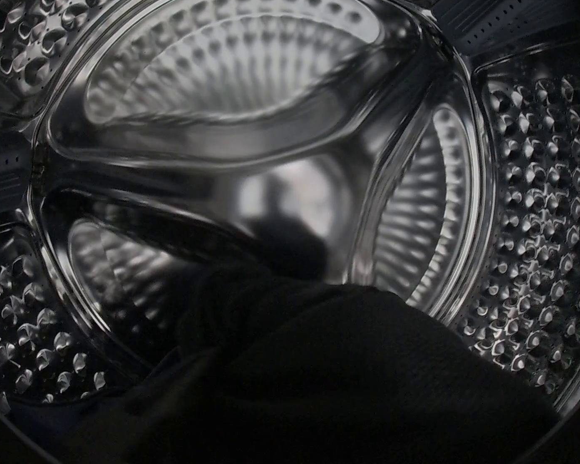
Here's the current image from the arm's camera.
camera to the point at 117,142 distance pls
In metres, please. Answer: 0.135
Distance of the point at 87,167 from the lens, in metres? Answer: 0.131
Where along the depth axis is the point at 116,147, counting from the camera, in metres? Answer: 0.135
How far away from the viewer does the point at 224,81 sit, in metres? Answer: 0.131
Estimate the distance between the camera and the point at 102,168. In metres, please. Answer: 0.132
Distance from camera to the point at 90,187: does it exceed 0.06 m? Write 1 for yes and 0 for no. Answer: 1
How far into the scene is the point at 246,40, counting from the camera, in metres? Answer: 0.117
